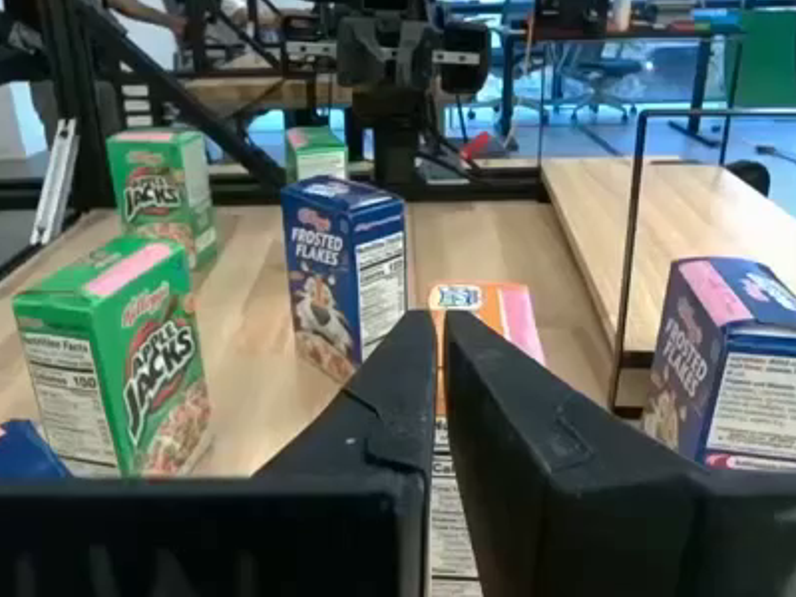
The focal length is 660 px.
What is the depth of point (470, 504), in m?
0.09
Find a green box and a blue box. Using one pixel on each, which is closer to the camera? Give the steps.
Green box: pixel (106, 325), depth ≈ 26.7 cm
Blue box: pixel (747, 359), depth ≈ 22.5 cm
Comparison: 22.5 < 26.7
Answer: blue box
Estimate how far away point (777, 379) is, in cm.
22.3
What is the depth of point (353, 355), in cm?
38.8
